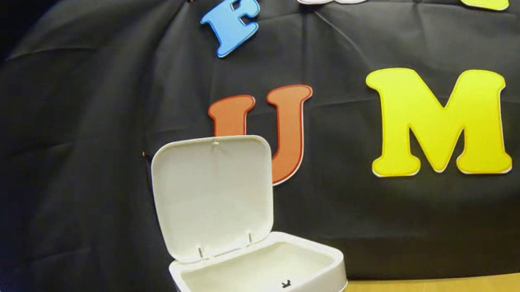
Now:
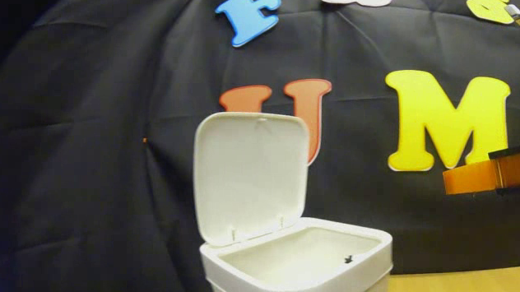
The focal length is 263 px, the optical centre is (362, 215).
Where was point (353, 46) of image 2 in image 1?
[332, 47]
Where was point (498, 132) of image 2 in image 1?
[492, 130]
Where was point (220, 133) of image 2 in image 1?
[176, 160]
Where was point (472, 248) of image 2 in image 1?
[469, 255]
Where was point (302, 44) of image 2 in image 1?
[283, 48]
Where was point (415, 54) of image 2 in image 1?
[397, 51]
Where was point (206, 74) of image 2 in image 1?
[194, 86]
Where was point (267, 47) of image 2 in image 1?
[250, 54]
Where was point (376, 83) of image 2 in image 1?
[357, 85]
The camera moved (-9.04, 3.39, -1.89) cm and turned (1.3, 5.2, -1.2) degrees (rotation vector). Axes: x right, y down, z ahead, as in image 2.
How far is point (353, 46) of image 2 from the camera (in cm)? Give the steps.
In image 1: (332, 47)
Lens distortion: too large to triangulate
Depth: about 56.2 cm
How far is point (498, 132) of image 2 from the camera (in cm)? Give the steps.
In image 1: (492, 130)
Lens distortion: too large to triangulate
Depth: about 60.3 cm
